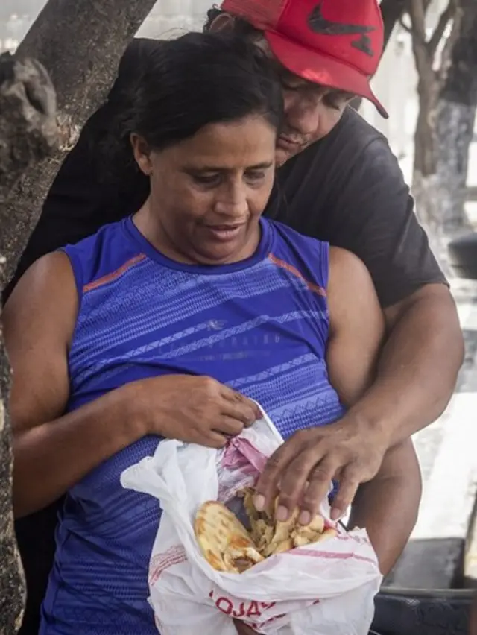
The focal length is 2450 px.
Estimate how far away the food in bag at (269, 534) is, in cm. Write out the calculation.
Opposite edges: (207, 562), (321, 515)
Real size ≈ 13.0 cm
Apparent size = √((321 − 207)² + (562 − 515)²) = 123 px
Distance = focal length × real size ÷ apparent size = 2450 × 13.0 ÷ 123 = 258.9 cm
